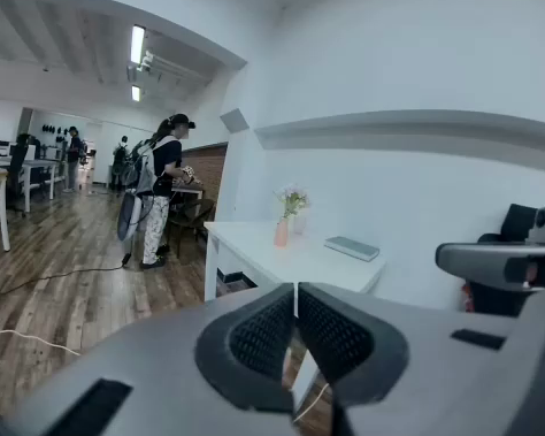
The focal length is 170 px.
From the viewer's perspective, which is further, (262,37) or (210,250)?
(262,37)

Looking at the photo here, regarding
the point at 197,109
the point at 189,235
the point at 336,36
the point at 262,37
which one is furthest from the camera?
the point at 197,109

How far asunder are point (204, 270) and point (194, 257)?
1.103 ft

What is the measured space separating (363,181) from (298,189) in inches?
17.30

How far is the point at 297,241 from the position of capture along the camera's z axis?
919 millimetres

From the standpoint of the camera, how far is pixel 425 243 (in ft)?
2.166

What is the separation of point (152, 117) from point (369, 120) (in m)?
5.792

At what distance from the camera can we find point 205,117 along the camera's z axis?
2639 millimetres

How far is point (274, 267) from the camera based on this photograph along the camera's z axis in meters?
0.585

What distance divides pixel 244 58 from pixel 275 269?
1803 mm

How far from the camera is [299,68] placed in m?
1.035

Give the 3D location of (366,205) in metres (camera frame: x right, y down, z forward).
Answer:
(0.526, -0.062, 0.889)

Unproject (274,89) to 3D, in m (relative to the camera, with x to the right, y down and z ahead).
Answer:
(-0.009, -1.103, 1.249)

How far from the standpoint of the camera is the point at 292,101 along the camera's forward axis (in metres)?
1.092

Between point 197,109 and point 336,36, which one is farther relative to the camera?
point 197,109

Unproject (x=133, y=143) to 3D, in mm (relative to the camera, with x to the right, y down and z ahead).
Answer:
(-4096, -2012, 4108)

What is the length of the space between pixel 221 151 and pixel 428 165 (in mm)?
2367

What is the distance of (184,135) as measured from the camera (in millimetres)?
1571

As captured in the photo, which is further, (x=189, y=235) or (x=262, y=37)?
(x=189, y=235)

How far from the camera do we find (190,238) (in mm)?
2585

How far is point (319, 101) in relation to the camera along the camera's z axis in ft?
3.017

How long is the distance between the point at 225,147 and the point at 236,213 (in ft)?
3.767

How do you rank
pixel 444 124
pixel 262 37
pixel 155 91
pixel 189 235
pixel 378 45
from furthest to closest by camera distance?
pixel 155 91
pixel 189 235
pixel 262 37
pixel 378 45
pixel 444 124
